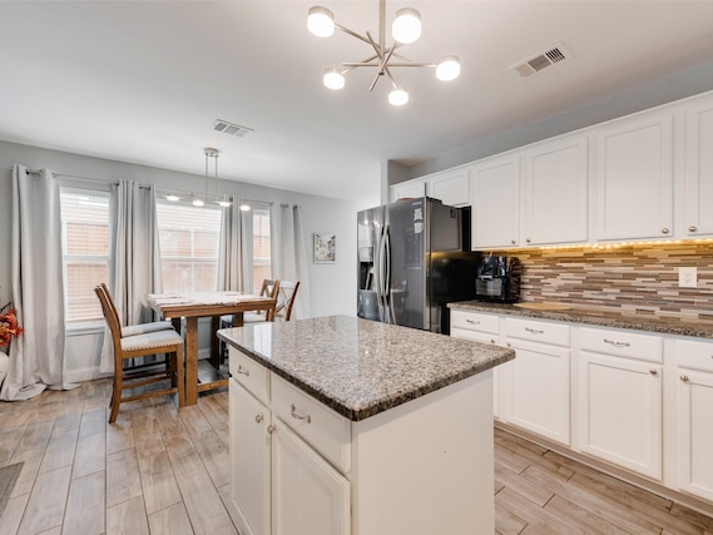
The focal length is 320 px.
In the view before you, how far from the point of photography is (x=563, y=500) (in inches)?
64.4

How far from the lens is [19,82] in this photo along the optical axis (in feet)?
7.39

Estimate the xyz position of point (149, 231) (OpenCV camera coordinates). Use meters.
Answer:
(-2.42, -0.43, 3.95)

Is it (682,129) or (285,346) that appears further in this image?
(682,129)

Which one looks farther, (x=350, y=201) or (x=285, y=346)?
(x=350, y=201)

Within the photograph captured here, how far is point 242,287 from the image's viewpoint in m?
4.58

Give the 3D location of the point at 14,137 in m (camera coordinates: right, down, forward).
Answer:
(-3.17, -1.22, 3.20)

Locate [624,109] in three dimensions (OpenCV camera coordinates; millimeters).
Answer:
(1888, -1109, 2152)

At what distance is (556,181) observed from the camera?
7.28ft

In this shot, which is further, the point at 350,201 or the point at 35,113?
the point at 350,201

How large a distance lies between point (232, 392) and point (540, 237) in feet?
7.34

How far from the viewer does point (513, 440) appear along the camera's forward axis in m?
2.22

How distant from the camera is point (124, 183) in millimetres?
3794

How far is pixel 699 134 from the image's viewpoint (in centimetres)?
163

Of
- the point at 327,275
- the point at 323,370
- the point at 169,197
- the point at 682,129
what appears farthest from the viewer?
the point at 327,275

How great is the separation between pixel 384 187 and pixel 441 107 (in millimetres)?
1319

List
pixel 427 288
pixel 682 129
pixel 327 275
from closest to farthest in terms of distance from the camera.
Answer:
pixel 682 129 < pixel 427 288 < pixel 327 275

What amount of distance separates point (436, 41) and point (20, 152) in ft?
13.4

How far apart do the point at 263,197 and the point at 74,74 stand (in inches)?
111

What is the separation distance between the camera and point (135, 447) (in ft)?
7.48

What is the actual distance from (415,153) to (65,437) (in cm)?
378

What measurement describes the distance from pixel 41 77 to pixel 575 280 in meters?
3.94

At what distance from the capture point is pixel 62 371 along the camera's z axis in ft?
11.3
